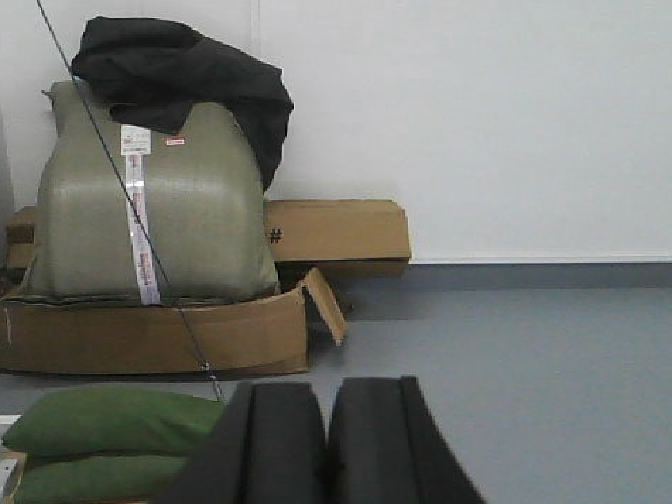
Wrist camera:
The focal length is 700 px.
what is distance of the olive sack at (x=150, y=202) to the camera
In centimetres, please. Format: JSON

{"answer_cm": 176.2}

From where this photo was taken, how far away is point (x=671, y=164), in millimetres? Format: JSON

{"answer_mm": 2435}

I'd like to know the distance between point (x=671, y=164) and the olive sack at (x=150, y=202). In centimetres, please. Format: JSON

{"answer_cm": 176.2}

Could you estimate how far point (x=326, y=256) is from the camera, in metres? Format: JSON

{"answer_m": 2.100}

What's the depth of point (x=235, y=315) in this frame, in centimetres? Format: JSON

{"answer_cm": 182.1}

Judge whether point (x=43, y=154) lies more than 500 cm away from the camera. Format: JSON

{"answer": false}

